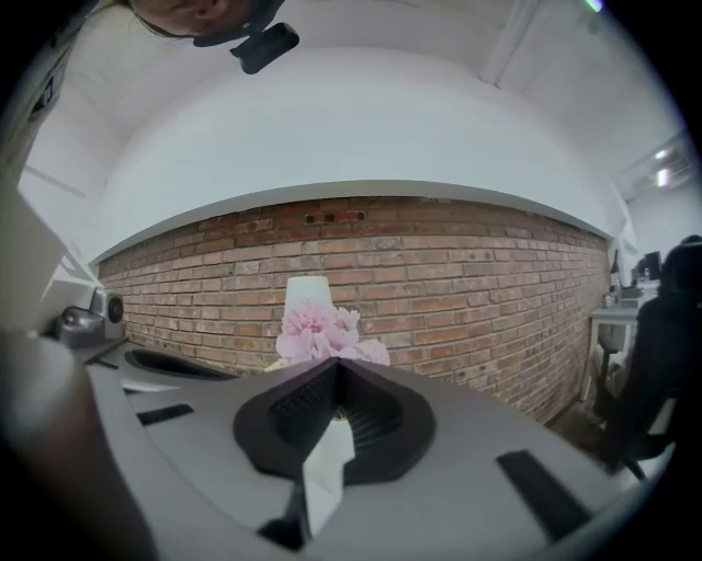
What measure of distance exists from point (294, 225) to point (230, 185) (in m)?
0.276

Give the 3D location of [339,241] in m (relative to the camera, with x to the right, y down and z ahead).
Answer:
(-0.018, -0.139, 0.583)

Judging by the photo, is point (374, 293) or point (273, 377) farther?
point (374, 293)

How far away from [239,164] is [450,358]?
1069 mm

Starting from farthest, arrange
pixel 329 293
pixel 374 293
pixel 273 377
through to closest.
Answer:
pixel 374 293 > pixel 329 293 > pixel 273 377

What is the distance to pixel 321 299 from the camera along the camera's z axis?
0.415 meters

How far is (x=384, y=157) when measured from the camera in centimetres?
46.9

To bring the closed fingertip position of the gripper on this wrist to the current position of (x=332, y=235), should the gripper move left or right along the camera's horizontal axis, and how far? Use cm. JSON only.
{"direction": "left", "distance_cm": 3.5}

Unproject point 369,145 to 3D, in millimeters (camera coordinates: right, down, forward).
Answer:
(85, -467, 476)

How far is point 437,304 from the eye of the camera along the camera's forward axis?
1.803 ft

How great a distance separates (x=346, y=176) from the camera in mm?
462

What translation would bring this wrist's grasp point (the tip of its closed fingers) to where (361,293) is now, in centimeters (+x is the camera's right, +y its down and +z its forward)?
(6.5, -0.9, 45.6)

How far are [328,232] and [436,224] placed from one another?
1.369 ft

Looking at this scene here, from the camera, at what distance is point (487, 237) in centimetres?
57.0

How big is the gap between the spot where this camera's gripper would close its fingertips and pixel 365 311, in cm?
45.9

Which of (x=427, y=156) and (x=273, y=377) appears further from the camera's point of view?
(x=427, y=156)

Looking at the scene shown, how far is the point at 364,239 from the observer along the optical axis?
0.581 metres

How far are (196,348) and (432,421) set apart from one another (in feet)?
2.884

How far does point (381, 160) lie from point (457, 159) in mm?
310

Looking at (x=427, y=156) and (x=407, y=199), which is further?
(x=407, y=199)

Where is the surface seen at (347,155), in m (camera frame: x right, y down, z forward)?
(0.009, -0.415, 0.472)

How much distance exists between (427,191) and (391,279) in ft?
1.135

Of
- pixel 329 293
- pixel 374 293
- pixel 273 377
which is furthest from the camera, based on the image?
pixel 374 293

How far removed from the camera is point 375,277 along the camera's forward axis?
1.858 ft

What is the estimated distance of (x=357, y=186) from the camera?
0.493 meters

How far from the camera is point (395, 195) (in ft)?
1.806

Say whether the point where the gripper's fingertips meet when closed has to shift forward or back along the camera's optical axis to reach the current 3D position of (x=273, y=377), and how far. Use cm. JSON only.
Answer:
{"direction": "back", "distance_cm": 2.8}
